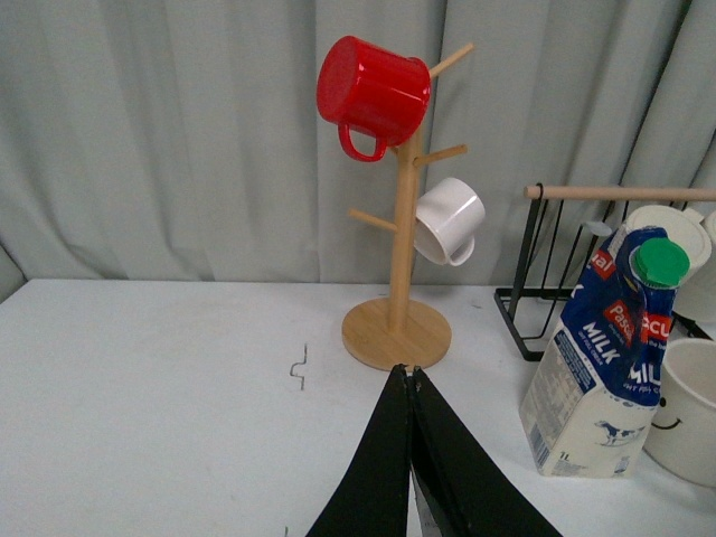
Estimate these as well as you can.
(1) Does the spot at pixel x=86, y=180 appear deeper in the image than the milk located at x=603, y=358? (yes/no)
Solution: yes
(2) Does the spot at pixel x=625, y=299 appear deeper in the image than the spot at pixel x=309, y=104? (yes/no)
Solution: no
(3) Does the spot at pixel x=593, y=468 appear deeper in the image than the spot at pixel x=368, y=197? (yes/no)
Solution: no
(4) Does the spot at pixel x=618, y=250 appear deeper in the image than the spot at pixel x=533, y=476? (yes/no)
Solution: no
